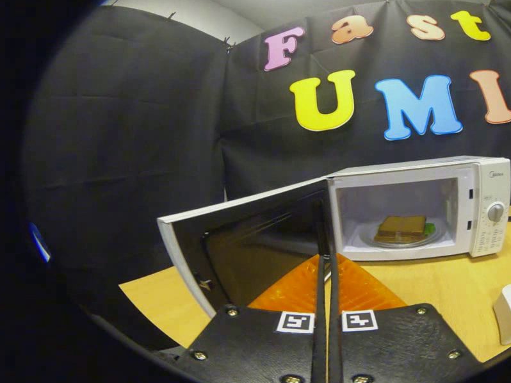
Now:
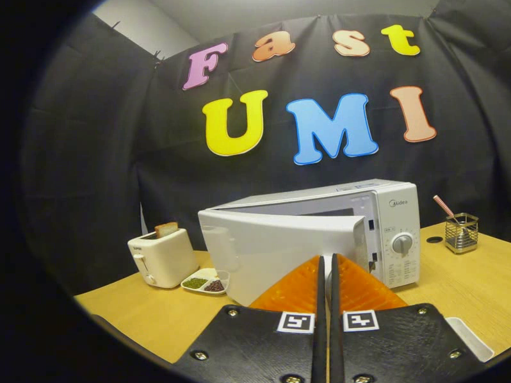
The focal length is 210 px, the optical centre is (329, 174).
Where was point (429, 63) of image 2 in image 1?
[501, 48]
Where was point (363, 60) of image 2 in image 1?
[440, 44]
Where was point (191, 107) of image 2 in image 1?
[277, 87]
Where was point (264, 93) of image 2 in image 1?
[351, 72]
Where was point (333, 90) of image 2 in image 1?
[417, 71]
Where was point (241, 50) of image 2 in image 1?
[318, 33]
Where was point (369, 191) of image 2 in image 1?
[471, 162]
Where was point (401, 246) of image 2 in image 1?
[495, 214]
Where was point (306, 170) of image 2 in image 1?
[395, 146]
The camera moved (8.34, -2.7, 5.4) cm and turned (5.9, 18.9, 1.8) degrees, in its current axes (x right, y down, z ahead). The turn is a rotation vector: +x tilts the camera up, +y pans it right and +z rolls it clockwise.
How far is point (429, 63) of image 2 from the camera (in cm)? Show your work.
Same point in image 1: (501, 48)
Lens distortion: too large to triangulate
Estimated depth ≈ 82.3 cm
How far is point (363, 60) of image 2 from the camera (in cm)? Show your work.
Same point in image 1: (440, 44)
Lens distortion: too large to triangulate
Estimated depth ≈ 84.5 cm
